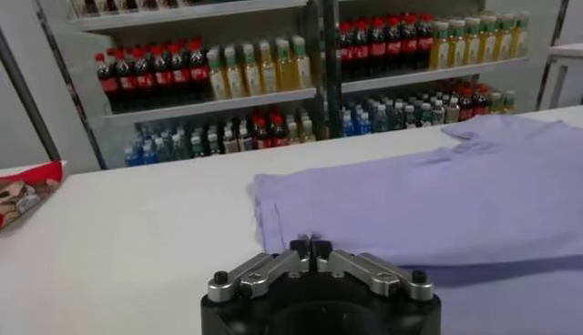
1. How far off is the cloth located at [437, 192] from whoever took this picture? Measure in metres. Just the number.
0.38
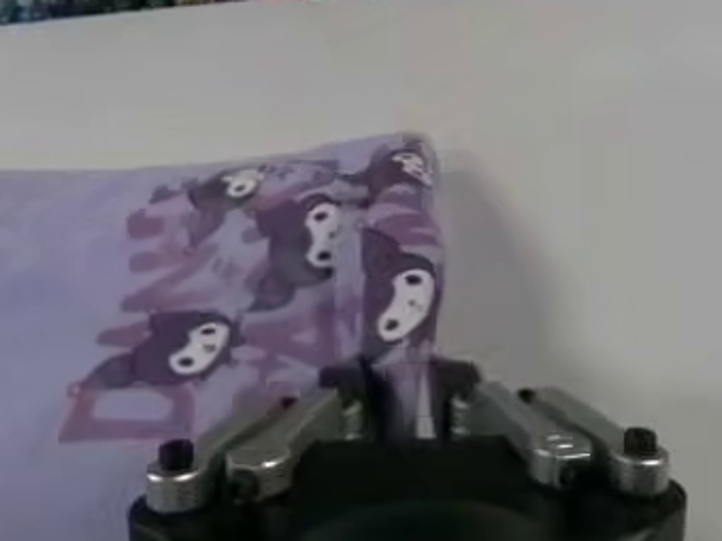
2. How far off is the shirt located at [103, 331] from whoever took this picture? Measure in metres. Just the number.
0.28
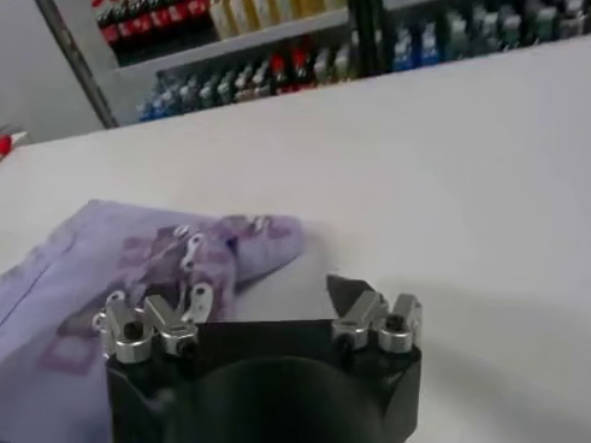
3. How far off is the spot at [403, 95] from whoever took this picture? Measure in metres. Just the number.
0.47
